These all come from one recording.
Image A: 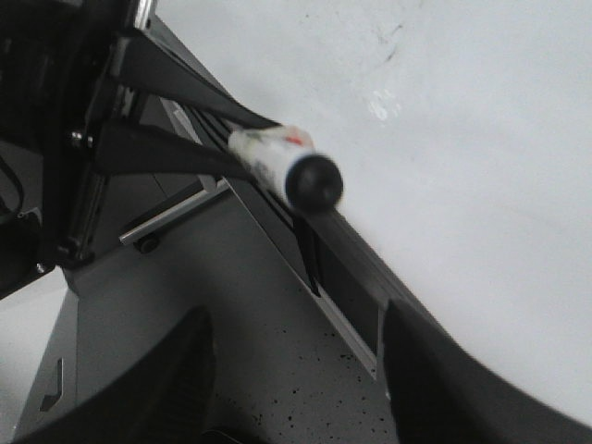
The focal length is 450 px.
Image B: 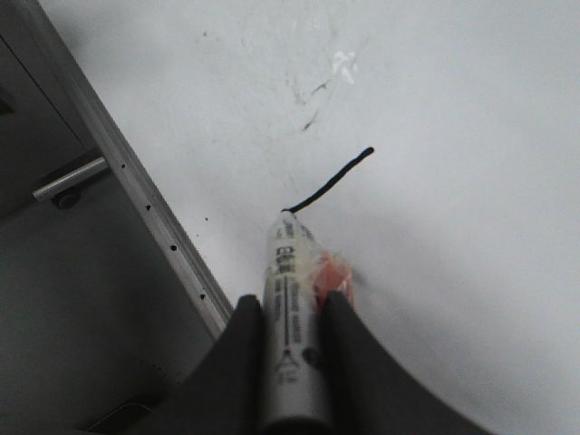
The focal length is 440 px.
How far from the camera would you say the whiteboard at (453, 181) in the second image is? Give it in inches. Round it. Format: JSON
{"answer_in": 6}
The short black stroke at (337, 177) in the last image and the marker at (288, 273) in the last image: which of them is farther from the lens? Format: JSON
{"answer": "short black stroke"}
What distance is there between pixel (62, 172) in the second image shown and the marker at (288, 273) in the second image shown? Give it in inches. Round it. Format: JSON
{"answer_in": 49}
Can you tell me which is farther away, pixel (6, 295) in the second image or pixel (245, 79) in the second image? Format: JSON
{"answer": "pixel (6, 295) in the second image"}
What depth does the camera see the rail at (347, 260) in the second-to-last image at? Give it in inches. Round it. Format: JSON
{"answer_in": 11}
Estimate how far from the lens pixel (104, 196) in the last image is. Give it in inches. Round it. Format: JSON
{"answer_in": 49}
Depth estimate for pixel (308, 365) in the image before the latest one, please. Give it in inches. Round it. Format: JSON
{"answer_in": 43}
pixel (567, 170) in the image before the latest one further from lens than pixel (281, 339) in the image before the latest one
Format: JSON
{"answer": false}
